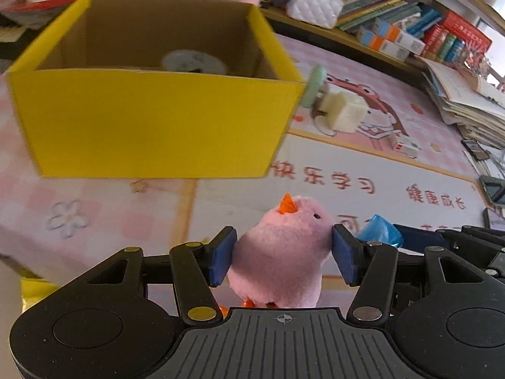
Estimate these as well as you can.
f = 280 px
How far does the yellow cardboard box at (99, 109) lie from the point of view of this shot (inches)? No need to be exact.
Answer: about 7 inches
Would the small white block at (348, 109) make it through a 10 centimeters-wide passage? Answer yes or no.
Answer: yes
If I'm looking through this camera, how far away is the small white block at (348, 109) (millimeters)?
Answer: about 378 millimeters
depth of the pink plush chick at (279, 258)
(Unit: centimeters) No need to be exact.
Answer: about 12 centimeters
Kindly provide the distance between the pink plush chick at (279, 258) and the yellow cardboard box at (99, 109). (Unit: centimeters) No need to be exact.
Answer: about 16 centimeters
